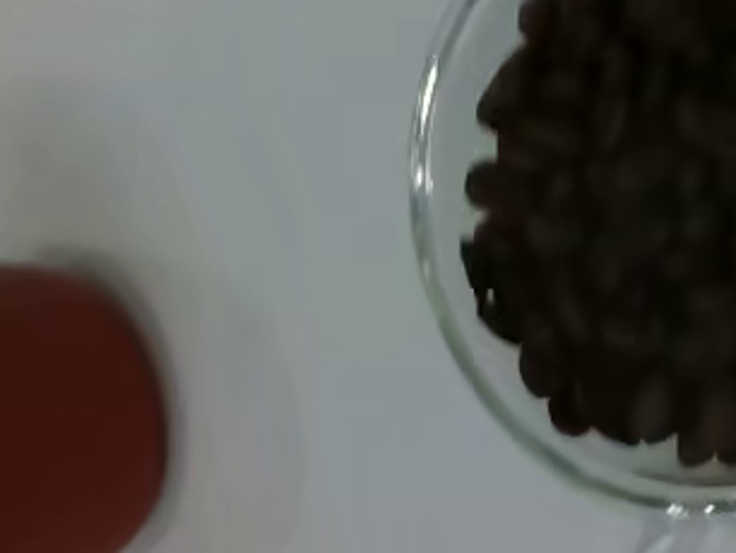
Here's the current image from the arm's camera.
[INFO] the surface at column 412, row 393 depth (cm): 33.9
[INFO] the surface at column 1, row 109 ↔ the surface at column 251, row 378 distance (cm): 12.8
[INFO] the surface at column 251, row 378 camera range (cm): 38.0
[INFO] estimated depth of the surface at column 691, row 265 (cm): 20.9
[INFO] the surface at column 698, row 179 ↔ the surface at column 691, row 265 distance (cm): 1.3
